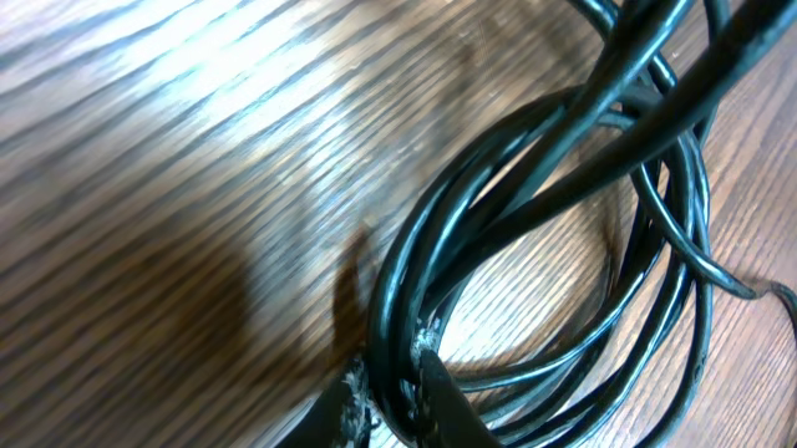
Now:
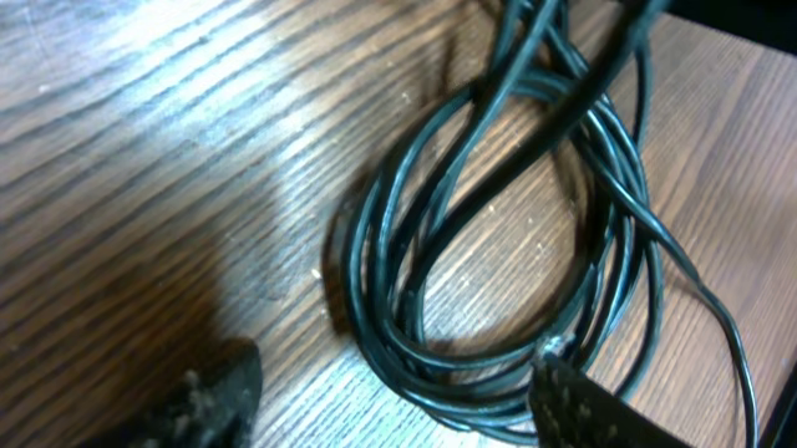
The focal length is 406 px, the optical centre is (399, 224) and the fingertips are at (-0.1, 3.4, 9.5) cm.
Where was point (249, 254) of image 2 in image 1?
[304, 197]
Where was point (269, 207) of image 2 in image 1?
[325, 148]
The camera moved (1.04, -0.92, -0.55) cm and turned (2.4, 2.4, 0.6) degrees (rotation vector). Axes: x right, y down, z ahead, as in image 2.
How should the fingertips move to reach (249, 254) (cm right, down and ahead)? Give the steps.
Same point in image 1: (304, 197)
Lens distortion: small
Without the rotation = (304, 197) rotated by (-2.4, -2.4, -0.6) degrees = (286, 215)
Parallax in y = 215 - 254 = -39 px
Pixels from centre = 215 - 224 = -9 px
Depth = (focal length * move down - pixels from centre * move ahead) / parallax = (406 * (-0.92) - (-9) * (-0.55)) / (-39) = (-373.52 - 4.95) / (-39) = -378.47 / (-39) = 9.7 cm
Right of the camera = (x - centre x) * depth / focal length = (249 - 399) * 9.7 / 406 = -3.6 cm
Down from the camera = (y - centre y) * depth / focal length = (254 - 224) * 9.7 / 406 = 0.7 cm
From the fingertips = (right, down, depth) - fingertips = (-3.6, 0.7, 9.7) - (-0.1, 3.4, 9.5) = (-3.5, -2.7, 0.2) cm
Is that point where the fingertips would close? no
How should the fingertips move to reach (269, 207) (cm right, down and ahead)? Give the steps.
Same point in image 1: (325, 148)
Lens distortion: small
Without the rotation = (325, 148) rotated by (-2.4, -2.4, -0.6) degrees = (307, 166)
Parallax in y = 166 - 207 = -41 px
Pixels from centre = 166 - 224 = -58 px
Depth = (focal length * move down - pixels from centre * move ahead) / parallax = (406 * (-0.92) - (-58) * (-0.55)) / (-41) = (-373.52 - 31.9) / (-41) = -405.42 / (-41) = 9.9 cm
Right of the camera = (x - centre x) * depth / focal length = (269 - 399) * 9.9 / 406 = -3.2 cm
Down from the camera = (y - centre y) * depth / focal length = (207 - 224) * 9.9 / 406 = -0.4 cm
From the fingertips = (right, down, depth) - fingertips = (-3.2, -0.4, 9.9) - (-0.1, 3.4, 9.5) = (-3.1, -3.8, 0.4) cm
Is that point where the fingertips would close? no
